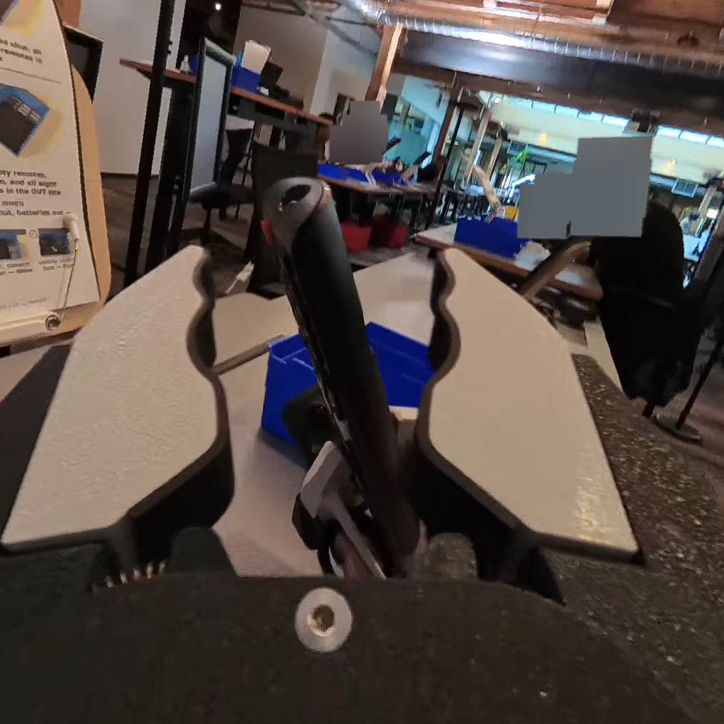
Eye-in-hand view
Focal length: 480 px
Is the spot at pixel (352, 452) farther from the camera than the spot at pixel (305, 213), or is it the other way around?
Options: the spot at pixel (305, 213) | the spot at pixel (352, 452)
the spot at pixel (352, 452)

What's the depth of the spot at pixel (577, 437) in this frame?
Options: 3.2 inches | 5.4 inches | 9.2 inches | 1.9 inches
3.2 inches

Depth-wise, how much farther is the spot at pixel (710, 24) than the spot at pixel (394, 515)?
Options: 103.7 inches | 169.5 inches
169.5 inches

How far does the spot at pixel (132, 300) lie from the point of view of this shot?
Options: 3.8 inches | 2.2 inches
3.8 inches

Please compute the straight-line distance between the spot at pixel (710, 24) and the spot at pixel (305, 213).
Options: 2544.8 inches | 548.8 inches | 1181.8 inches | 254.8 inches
254.8 inches

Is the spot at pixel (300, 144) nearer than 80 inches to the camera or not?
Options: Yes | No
No

